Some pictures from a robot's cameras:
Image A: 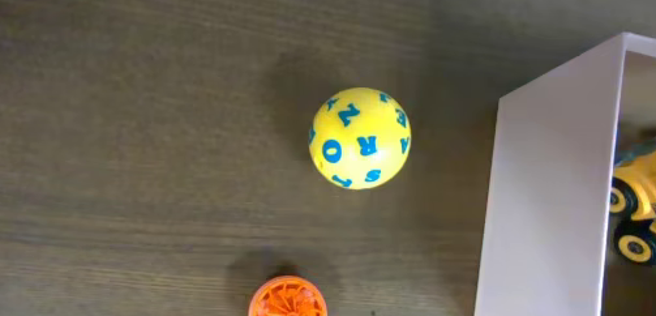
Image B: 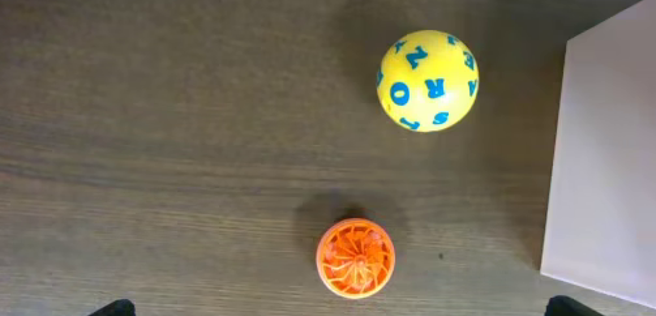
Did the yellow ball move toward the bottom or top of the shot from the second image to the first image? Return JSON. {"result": "bottom"}
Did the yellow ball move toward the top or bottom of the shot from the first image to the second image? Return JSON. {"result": "top"}
